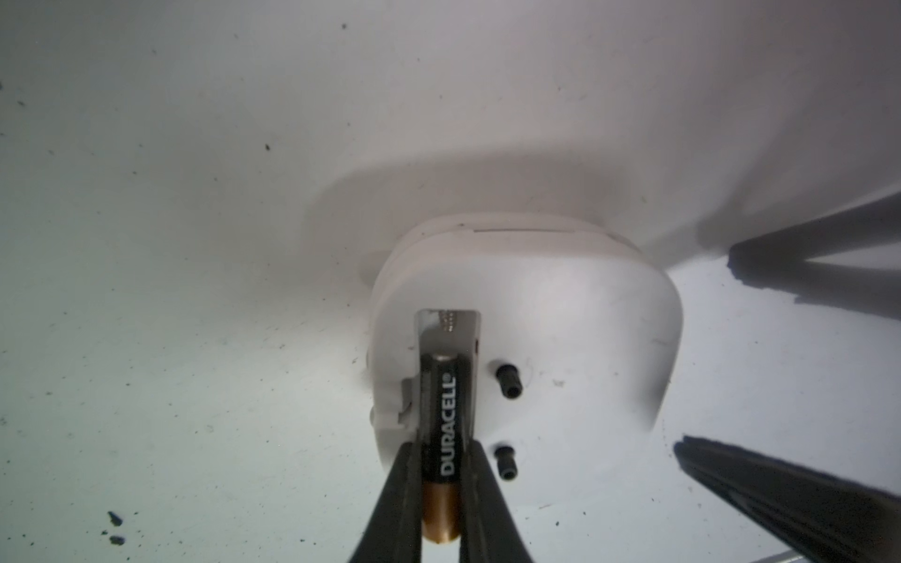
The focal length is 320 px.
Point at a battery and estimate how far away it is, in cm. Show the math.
Position in the image: (442, 384)
Edge pixels: (423, 448), (462, 448)
Apparent span = 462 - 423 = 39 px
True span ≈ 1.1 cm
Distance = focal length · true span / apparent span = 320 · 1.1 / 39 = 9.0 cm
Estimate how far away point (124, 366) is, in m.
0.124
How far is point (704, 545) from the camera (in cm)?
18.8
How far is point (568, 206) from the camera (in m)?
0.107
